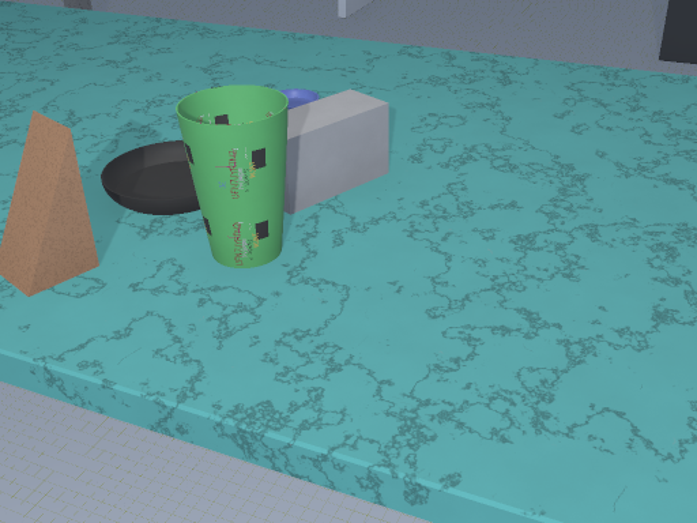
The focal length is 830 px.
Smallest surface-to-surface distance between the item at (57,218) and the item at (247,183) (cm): 7.3
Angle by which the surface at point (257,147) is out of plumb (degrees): 6
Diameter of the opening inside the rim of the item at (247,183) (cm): 7.6
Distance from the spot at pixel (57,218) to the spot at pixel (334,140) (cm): 23.2
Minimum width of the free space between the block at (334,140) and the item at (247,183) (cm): 2.9
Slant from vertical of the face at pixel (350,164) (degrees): 0
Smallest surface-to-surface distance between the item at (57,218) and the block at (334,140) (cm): 15.5
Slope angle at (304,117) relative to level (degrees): 0
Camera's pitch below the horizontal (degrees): 31
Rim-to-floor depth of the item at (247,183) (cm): 11.4
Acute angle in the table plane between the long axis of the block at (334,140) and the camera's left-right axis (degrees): 42
